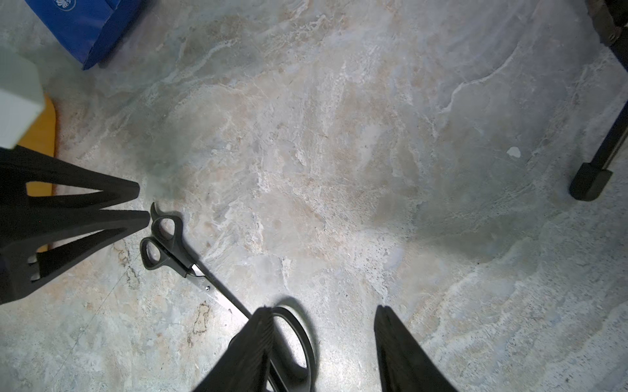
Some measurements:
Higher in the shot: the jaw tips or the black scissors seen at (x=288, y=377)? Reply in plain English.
The jaw tips are higher in the shot.
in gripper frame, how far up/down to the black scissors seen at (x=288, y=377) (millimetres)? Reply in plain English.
In the gripper's frame, the vertical correction needed to align with the black scissors seen at (x=288, y=377) is 114 mm down.
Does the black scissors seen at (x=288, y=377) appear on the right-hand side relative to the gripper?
No
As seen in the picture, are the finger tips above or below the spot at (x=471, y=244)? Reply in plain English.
In the picture, the finger tips are below the spot at (x=471, y=244).
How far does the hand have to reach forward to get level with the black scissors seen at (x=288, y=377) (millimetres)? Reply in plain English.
Projected onto the approach axis, the distance from the fingertips to the black scissors seen at (x=288, y=377) comes to 34 mm.
